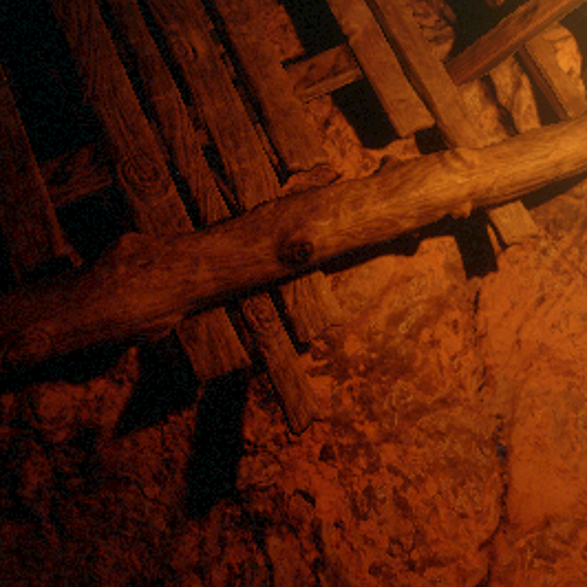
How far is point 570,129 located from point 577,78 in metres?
0.46

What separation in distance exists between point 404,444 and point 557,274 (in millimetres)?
1557

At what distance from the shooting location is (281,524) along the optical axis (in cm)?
366

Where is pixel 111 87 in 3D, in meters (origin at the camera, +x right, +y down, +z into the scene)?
(-0.89, -1.06, 3.69)

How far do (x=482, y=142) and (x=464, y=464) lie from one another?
1.82m

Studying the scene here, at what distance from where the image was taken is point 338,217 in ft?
11.0

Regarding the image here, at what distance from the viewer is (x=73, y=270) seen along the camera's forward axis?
314 centimetres

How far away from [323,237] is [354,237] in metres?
0.17

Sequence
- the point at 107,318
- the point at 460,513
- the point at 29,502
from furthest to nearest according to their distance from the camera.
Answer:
the point at 460,513 > the point at 29,502 > the point at 107,318

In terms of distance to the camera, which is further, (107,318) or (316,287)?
(316,287)

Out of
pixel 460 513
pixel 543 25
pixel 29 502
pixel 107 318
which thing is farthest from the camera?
pixel 543 25

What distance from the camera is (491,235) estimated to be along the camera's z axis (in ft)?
14.0

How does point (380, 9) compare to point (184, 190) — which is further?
point (380, 9)

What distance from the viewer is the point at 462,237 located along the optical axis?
13.6 ft

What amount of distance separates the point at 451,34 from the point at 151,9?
1900 millimetres

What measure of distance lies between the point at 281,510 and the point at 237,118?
199cm

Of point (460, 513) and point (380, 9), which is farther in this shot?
point (380, 9)

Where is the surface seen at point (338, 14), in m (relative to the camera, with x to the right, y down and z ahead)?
(0.28, -1.70, 4.13)

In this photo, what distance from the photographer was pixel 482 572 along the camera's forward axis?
353 centimetres

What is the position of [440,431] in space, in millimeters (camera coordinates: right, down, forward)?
(815, 731, 3884)

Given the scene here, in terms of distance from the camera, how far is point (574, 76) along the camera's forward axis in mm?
4069

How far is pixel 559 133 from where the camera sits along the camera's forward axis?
3804mm

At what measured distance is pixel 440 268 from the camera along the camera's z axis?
13.1 ft
